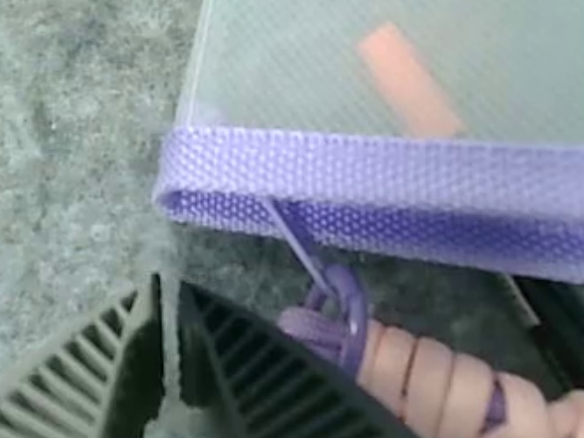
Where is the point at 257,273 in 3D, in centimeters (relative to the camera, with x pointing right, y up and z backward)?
(-0.6, -1.0, -14.7)

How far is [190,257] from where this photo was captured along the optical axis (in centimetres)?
14.8

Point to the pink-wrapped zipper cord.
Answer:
(440, 391)

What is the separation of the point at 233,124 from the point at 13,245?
0.048m

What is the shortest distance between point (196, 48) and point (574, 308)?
0.276 ft

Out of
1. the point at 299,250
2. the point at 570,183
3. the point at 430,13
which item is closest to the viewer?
the point at 570,183

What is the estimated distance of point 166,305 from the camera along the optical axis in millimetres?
147

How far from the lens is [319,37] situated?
0.512 feet

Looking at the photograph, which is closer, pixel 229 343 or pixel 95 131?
pixel 229 343

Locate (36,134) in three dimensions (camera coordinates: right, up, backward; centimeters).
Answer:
(-5.1, 1.7, -15.4)

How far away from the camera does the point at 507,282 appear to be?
143 millimetres

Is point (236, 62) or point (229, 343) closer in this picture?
point (229, 343)

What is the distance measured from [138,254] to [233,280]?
19 millimetres

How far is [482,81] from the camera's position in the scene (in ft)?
0.503

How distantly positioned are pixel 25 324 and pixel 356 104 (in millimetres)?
75

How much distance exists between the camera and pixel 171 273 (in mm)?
147

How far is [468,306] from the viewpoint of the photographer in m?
0.144

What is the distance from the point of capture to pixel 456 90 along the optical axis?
6.03 inches
